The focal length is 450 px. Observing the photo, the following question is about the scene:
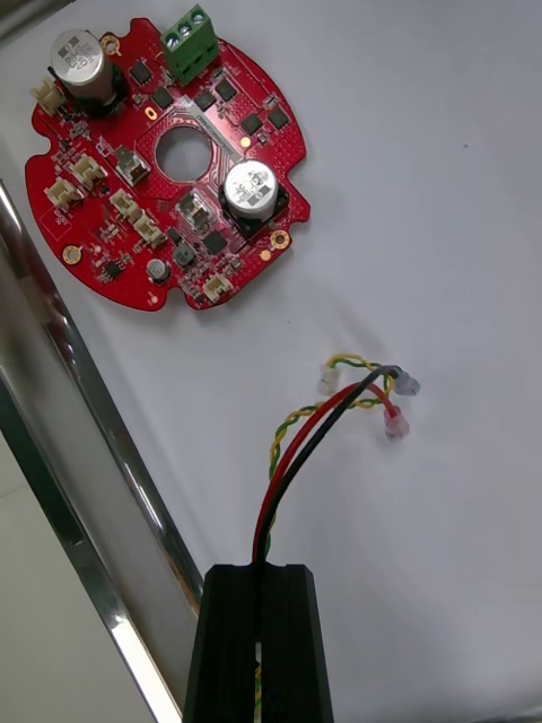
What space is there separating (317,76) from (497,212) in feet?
0.239

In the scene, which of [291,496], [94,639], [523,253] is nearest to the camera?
[523,253]

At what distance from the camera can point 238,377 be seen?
162 millimetres

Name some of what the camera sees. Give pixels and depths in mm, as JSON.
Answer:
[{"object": "round red circuit board", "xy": [169, 157], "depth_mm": 148}]

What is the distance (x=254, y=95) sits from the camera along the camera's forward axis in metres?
0.144

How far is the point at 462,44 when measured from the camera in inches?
5.36

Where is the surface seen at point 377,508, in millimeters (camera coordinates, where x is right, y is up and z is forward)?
(42, -54, 162)

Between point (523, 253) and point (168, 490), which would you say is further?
point (168, 490)

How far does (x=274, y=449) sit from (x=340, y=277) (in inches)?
2.56

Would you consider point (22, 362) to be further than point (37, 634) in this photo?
No

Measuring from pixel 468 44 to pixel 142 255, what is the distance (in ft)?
0.397

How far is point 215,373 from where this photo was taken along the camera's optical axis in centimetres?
16.2

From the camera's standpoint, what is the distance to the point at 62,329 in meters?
0.162

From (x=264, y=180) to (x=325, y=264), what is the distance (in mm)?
37

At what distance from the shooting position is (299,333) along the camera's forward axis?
0.156 metres

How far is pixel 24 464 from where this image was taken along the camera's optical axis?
0.472 ft

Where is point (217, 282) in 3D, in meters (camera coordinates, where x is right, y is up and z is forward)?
(-0.014, 0.025, 0.142)

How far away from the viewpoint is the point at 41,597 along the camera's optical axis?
0.629 feet
